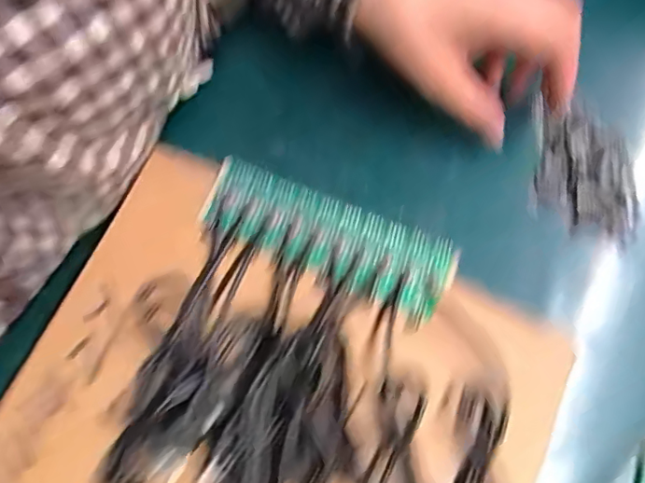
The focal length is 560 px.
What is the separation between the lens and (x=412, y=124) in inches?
14.53

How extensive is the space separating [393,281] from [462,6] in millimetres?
156

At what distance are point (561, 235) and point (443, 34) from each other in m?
0.144

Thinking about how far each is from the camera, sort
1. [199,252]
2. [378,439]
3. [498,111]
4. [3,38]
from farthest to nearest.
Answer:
[498,111]
[199,252]
[378,439]
[3,38]

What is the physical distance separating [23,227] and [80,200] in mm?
40

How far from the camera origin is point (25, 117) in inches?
9.44

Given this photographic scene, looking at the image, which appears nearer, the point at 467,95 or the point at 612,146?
the point at 467,95

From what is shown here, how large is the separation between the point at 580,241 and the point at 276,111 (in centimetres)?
20.9

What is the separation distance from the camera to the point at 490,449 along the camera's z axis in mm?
270

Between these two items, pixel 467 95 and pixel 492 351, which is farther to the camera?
pixel 467 95

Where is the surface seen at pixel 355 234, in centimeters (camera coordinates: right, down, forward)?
(1.8, -0.4, 30.6)

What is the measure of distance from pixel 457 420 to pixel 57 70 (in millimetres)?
242

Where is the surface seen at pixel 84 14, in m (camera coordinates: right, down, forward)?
(-0.097, -0.093, 0.229)

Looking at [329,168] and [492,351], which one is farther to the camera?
[329,168]

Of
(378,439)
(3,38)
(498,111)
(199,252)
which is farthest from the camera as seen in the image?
(498,111)

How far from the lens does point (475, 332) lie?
286 mm

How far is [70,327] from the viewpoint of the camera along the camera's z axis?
29.5 centimetres

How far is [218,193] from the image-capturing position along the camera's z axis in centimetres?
31.4

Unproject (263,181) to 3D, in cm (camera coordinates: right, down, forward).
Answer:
(-3.3, -3.4, 31.4)

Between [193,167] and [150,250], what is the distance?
0.052 meters

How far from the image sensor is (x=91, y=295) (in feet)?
0.989

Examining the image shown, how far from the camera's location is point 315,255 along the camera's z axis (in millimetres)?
304

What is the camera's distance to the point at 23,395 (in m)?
0.289
